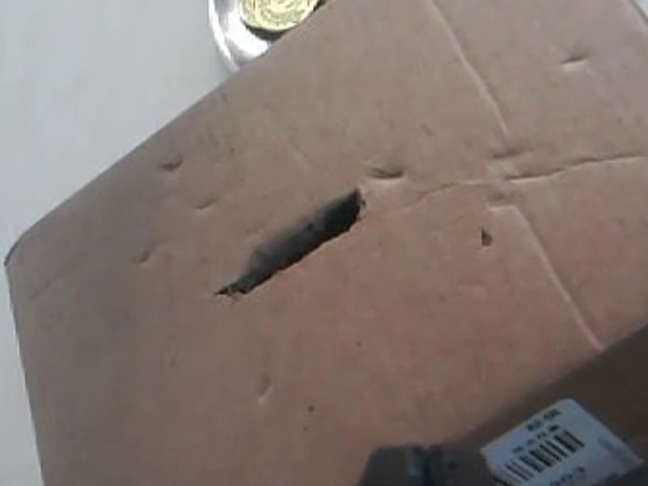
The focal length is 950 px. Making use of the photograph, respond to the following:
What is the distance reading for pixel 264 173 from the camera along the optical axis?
0.26 metres

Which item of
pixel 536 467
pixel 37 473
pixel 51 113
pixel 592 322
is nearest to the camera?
pixel 592 322

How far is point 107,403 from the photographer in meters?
0.26

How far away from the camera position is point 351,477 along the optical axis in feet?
0.70

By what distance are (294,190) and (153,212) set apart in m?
0.05

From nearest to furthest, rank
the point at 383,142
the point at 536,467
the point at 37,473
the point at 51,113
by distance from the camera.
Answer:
the point at 536,467 → the point at 383,142 → the point at 37,473 → the point at 51,113

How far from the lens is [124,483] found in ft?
0.81

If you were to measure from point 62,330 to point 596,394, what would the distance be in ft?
0.51

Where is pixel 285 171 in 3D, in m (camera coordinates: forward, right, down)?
(0.257, -0.010, -0.019)

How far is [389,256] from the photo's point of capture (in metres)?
0.23

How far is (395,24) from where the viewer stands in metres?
0.26

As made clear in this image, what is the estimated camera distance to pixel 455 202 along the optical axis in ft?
0.74

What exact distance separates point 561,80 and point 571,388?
2.88 inches

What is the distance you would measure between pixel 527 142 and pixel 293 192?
0.215 ft

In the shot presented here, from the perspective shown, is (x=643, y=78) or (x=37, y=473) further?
(x=37, y=473)

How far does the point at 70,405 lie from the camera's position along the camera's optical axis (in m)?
0.27

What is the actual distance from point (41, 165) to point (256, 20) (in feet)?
0.45

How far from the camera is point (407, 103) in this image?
24.4cm

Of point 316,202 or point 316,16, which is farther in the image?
point 316,16

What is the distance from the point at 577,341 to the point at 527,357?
0.01 m

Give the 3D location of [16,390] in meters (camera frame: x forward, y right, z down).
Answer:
(0.443, -0.136, 0.066)

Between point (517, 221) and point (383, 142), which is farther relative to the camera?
point (383, 142)

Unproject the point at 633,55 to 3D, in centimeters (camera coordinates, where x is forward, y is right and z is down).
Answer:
(21.3, 7.1, -4.3)
